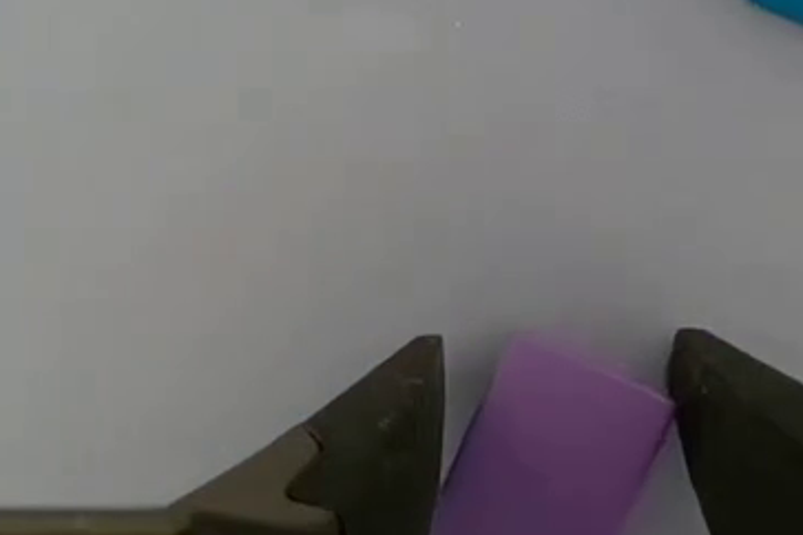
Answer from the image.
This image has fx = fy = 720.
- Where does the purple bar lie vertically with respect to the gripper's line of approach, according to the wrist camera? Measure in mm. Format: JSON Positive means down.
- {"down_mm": 3}
